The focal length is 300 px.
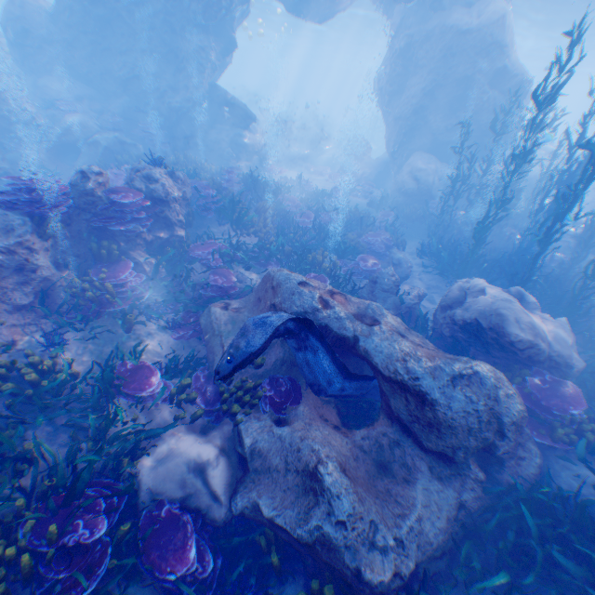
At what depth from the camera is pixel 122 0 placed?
51.8ft

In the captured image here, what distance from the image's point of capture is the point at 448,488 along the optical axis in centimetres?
506

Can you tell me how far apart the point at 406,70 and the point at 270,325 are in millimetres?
20936

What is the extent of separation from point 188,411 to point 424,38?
2178cm

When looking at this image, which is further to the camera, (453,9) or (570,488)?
(453,9)

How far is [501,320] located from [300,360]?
4.75 metres

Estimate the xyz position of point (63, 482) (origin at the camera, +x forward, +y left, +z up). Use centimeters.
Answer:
(418, 328, -259)

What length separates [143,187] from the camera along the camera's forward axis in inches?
330

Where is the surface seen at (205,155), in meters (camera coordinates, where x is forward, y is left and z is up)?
(19.41, 5.97, 9.25)

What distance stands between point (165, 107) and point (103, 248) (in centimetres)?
1454

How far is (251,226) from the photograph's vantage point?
1154cm

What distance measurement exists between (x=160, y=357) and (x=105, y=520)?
3733 mm

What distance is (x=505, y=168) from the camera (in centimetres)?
983

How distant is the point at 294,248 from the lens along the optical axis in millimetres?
12383

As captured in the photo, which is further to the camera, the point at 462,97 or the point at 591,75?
the point at 591,75

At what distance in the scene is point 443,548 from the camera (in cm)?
489

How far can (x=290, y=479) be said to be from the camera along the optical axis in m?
4.88

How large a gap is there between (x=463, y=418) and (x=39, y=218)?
9.44 meters

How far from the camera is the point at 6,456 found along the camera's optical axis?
4.71m

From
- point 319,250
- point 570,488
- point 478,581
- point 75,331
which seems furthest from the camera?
point 319,250

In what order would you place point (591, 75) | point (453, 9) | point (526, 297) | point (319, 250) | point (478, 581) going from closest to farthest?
point (478, 581) → point (526, 297) → point (319, 250) → point (453, 9) → point (591, 75)

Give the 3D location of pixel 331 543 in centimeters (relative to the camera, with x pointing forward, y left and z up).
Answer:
(413, -47, -342)

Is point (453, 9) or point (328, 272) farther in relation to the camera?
point (453, 9)
